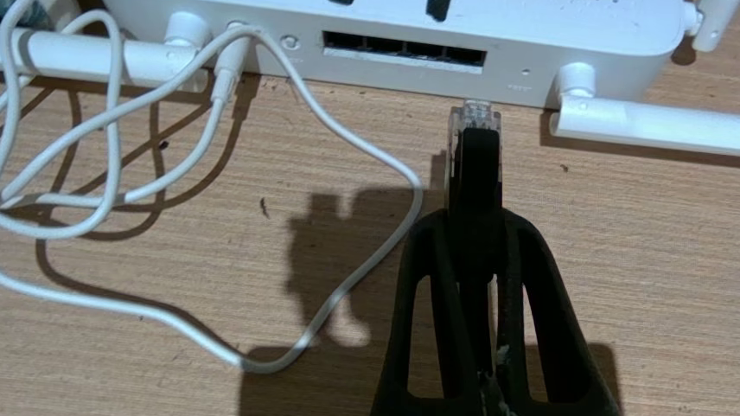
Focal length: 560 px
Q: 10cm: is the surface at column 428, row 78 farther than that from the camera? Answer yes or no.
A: Yes
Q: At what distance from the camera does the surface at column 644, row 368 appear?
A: 16.3cm
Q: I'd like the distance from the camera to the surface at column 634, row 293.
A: 17.2cm
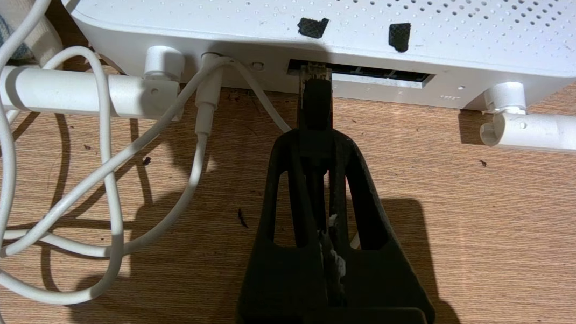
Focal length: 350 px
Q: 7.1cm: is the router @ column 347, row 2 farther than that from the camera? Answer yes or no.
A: Yes
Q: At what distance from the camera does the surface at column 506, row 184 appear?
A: 14.6cm
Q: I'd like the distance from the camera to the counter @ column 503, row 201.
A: 14.4cm
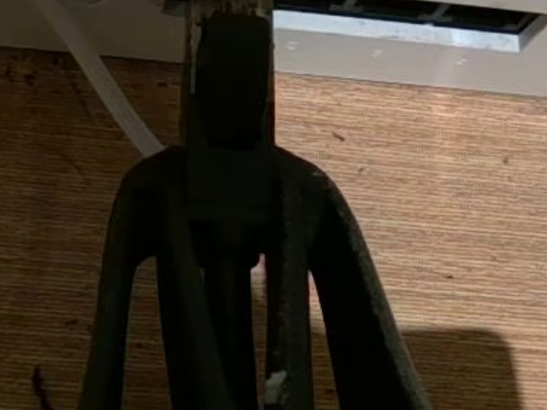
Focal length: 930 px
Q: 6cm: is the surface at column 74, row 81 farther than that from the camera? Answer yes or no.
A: Yes
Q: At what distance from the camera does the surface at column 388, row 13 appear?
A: 13.6cm
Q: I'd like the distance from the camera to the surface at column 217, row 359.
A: 9.2cm
